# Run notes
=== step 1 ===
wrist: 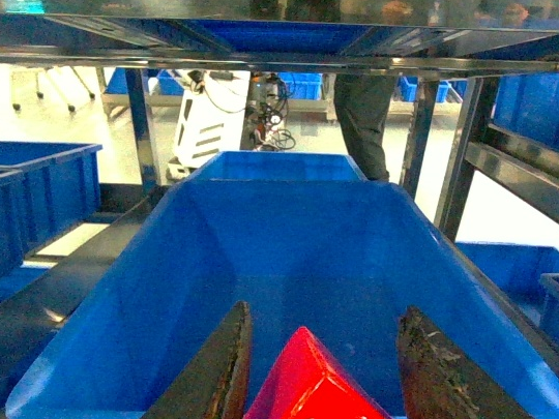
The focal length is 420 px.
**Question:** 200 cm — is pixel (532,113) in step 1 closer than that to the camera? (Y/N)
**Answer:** Y

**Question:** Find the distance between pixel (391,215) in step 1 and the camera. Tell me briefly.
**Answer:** I'd say 60.3 cm.

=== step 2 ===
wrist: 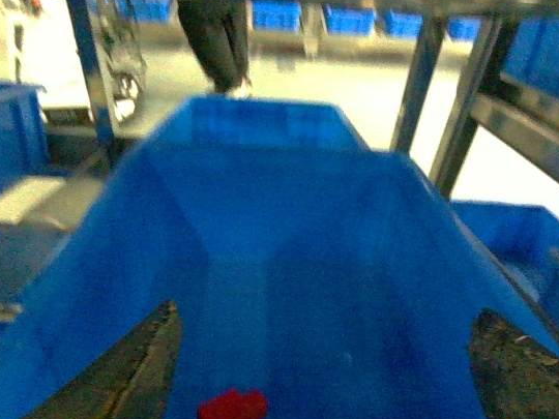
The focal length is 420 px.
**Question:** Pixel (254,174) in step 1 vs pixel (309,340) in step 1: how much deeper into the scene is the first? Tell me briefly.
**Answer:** It's 95.5 cm farther away.

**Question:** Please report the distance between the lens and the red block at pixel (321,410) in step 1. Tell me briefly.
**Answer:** 7.3 cm.

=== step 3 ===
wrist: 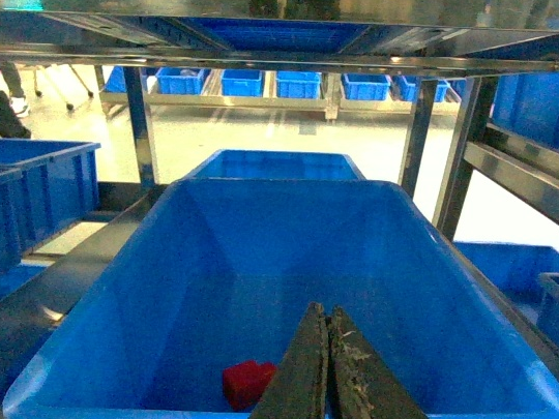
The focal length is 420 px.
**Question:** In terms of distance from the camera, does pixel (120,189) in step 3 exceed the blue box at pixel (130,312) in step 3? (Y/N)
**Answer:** Y

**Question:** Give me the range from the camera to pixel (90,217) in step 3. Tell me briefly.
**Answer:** About 103.6 cm.

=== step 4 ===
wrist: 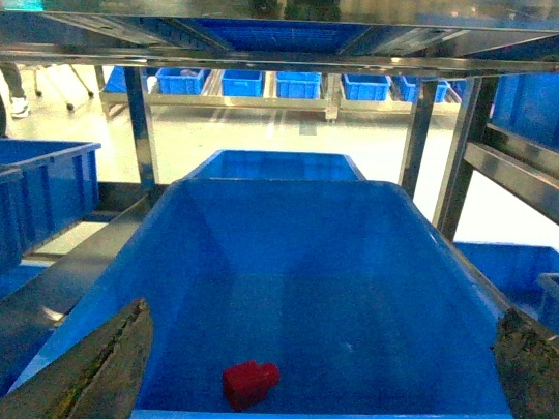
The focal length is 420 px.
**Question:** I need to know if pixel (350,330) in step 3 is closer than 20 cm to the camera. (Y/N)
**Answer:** Y

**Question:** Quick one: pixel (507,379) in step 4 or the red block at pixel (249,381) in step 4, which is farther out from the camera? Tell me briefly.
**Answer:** My answer is the red block at pixel (249,381) in step 4.

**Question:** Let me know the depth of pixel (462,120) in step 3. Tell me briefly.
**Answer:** It's about 93.8 cm away.

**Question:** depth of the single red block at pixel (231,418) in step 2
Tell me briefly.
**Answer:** 32.7 cm, roughly.

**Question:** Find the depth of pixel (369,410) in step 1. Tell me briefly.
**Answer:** Estimated at 7.5 cm.

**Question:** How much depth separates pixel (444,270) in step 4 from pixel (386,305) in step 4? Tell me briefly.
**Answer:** By about 18.9 cm.

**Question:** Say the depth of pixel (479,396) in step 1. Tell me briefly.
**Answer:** It's 6.8 cm away.

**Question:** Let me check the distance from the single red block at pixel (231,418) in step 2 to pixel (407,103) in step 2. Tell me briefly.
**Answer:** Somewhere around 75.9 cm.

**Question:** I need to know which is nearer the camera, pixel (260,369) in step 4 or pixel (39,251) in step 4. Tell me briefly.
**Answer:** Should be pixel (260,369) in step 4.

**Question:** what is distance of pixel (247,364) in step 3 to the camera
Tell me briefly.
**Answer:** I'd estimate 43.1 cm.

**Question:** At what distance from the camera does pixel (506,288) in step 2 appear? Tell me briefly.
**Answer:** It's about 30.2 cm away.

